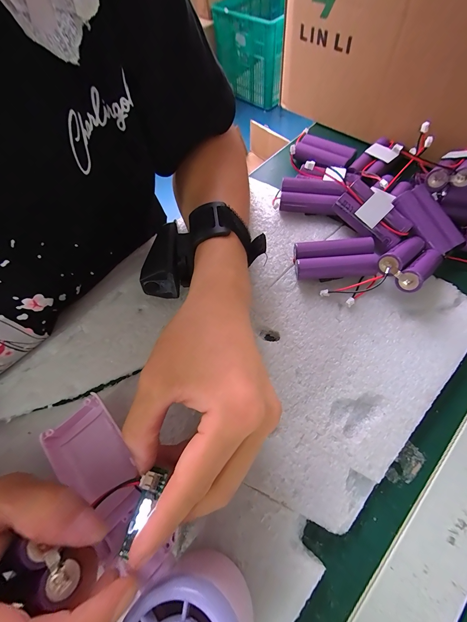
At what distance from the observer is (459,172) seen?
222 millimetres

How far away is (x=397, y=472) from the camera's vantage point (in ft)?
0.578

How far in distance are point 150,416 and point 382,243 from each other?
0.236 metres

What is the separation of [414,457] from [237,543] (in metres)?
0.130

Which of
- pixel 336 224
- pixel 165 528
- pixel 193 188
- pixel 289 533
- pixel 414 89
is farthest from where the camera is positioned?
pixel 414 89

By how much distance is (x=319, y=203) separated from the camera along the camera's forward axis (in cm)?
26.4

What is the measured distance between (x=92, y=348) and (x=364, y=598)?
9.47 inches

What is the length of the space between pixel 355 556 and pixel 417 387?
11.5cm

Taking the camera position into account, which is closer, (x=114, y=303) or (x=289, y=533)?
(x=289, y=533)

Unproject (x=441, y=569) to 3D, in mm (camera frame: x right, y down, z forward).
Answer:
(122, 152, 153)

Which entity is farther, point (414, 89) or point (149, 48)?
point (414, 89)

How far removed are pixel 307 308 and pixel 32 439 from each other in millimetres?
238

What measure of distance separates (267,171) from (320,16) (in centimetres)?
14.9

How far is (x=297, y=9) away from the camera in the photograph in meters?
0.281

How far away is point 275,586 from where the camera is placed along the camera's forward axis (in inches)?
5.81

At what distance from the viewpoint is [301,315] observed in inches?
8.71

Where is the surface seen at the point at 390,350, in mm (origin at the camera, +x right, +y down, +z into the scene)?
(121, 30, 201)

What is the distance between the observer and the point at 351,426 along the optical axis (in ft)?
0.605

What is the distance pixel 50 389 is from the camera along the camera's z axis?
193 millimetres

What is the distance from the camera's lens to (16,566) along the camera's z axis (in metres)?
0.114

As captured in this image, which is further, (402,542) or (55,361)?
(55,361)

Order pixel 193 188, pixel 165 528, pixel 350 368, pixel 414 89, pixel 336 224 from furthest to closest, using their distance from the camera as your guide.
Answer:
pixel 414 89
pixel 336 224
pixel 193 188
pixel 350 368
pixel 165 528

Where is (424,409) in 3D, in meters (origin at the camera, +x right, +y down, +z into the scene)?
(0.132, 0.068, 0.181)
